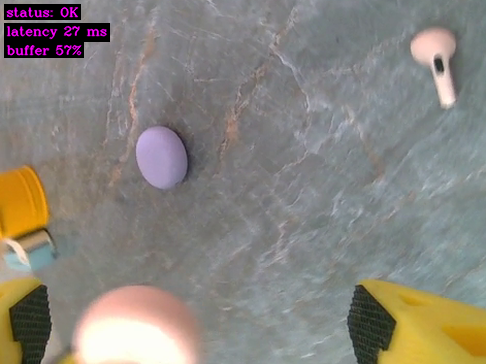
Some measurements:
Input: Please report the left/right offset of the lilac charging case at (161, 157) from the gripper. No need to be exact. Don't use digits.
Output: left by three centimetres
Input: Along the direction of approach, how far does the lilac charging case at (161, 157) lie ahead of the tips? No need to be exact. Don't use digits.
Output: twenty centimetres
